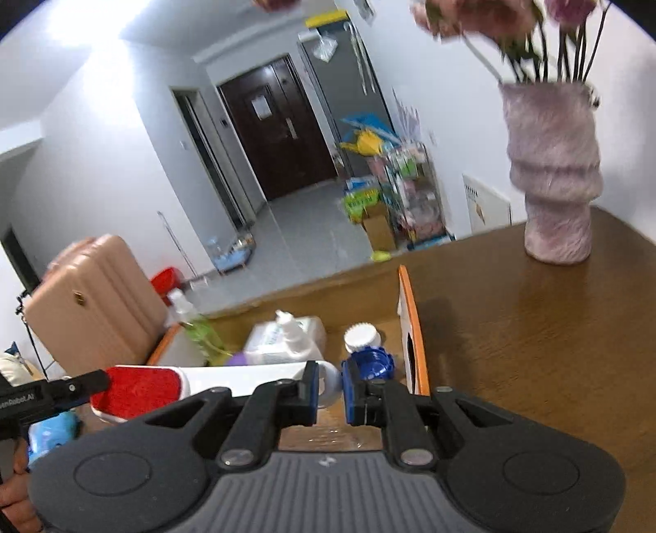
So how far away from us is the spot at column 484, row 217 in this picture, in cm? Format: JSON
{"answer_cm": 108.8}

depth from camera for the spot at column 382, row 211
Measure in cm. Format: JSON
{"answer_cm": 202.8}

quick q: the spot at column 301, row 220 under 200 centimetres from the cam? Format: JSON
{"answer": false}

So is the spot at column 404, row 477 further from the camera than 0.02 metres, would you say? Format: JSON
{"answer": true}

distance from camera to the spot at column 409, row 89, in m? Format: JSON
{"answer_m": 1.461}

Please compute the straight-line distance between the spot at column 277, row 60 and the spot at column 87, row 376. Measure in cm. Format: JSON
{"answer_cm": 471.3}

